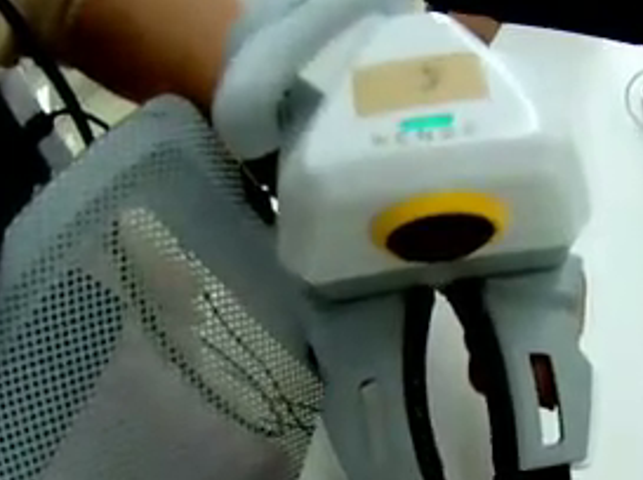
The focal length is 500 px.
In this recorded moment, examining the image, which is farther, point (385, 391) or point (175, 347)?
point (175, 347)

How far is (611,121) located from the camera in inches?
15.24

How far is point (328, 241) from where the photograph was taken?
0.347 ft

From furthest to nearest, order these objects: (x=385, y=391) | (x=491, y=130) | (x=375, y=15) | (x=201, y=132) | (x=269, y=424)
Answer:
1. (x=269, y=424)
2. (x=201, y=132)
3. (x=385, y=391)
4. (x=375, y=15)
5. (x=491, y=130)

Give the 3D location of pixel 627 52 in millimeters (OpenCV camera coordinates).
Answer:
(334, -253, 494)

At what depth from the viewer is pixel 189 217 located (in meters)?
0.233

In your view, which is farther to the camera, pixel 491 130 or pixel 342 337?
pixel 342 337

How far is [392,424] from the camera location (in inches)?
5.18

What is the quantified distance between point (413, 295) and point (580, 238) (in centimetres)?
20.4

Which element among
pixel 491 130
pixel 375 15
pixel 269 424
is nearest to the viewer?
pixel 491 130

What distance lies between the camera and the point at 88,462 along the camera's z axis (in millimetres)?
185

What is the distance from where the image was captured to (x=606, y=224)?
0.972ft

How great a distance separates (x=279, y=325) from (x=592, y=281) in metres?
0.185

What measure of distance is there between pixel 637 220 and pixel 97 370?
336 mm

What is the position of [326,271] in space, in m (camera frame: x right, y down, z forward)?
(0.001, 0.008, 0.123)

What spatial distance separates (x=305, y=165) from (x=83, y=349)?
16.0 cm

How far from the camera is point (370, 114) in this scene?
0.091 metres

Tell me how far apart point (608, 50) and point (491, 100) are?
55.0 cm

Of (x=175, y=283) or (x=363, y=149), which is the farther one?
(x=175, y=283)

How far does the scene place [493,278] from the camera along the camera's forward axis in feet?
0.447

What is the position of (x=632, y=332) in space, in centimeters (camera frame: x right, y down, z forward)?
(17.1, 4.6, 23.4)

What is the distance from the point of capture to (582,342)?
237mm

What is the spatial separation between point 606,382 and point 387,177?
0.667 feet
